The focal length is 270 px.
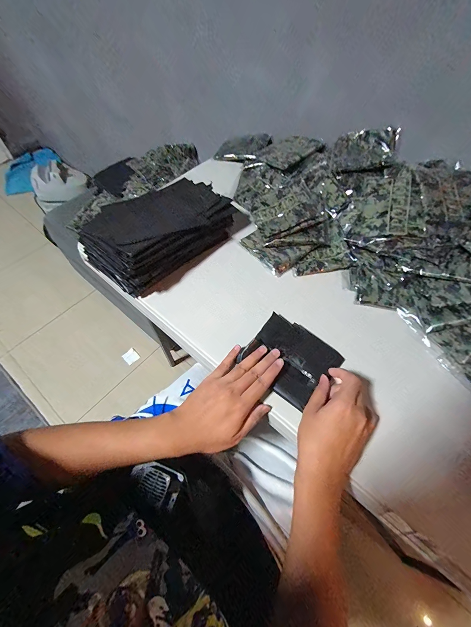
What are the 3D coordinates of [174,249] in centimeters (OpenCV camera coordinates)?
(-11.1, -11.6, 48.3)

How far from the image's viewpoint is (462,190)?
48.1 centimetres

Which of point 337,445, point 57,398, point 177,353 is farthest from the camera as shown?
point 57,398

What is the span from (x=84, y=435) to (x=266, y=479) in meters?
0.32

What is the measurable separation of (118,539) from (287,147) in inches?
32.01

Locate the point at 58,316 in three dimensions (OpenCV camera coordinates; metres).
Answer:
(-0.922, 0.014, 1.381)

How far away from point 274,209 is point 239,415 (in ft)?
1.42

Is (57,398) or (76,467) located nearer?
(76,467)

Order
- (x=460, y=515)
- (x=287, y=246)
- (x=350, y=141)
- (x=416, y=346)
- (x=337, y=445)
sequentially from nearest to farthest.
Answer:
1. (x=337, y=445)
2. (x=460, y=515)
3. (x=416, y=346)
4. (x=287, y=246)
5. (x=350, y=141)

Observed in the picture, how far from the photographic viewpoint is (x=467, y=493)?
37.8cm

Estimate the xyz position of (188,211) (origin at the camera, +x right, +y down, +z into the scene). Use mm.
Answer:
(-92, -202, 525)

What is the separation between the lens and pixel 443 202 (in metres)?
0.47

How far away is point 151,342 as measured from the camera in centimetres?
139.6

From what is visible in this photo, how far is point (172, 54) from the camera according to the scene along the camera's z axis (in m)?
0.89

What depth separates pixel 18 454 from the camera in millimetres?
326

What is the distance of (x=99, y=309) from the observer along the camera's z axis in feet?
4.69

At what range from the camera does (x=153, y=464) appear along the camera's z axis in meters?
0.38

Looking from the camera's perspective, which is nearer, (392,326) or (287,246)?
(392,326)

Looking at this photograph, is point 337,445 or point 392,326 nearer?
point 337,445

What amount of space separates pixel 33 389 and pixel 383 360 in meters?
1.58

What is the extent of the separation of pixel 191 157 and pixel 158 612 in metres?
1.15

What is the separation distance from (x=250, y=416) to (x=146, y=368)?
0.96 metres

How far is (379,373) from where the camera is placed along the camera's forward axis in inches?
19.01
